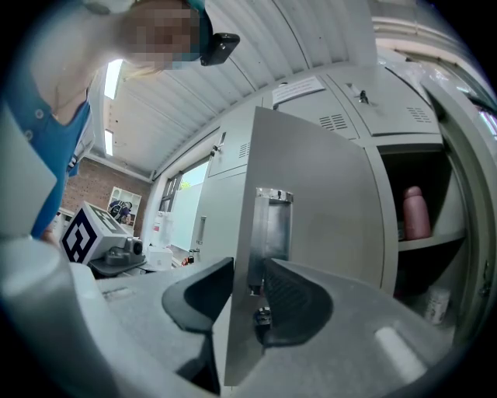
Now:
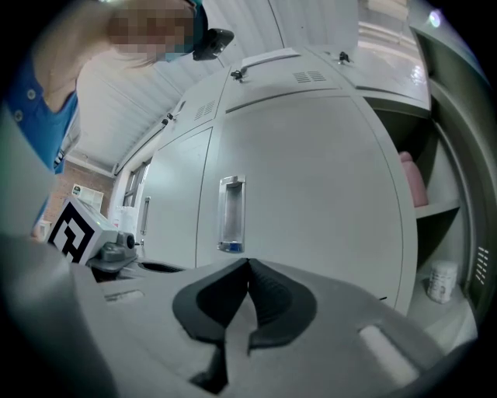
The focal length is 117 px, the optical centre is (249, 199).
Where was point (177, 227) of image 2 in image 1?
[232, 242]
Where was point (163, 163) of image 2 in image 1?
[215, 190]
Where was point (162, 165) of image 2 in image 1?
[214, 192]
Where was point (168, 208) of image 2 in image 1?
[224, 228]
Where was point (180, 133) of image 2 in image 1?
[228, 167]
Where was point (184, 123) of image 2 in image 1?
[230, 158]
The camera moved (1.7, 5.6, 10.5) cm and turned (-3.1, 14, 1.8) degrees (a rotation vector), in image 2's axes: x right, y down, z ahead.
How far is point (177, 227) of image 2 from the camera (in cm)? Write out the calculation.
Match in image 1: (232, 242)
Lens distortion: too large to triangulate
Estimated depth: about 20.2 cm
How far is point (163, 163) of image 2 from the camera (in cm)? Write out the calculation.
Match in image 1: (215, 190)
Lens distortion: too large to triangulate
Estimated depth: about 28.9 cm
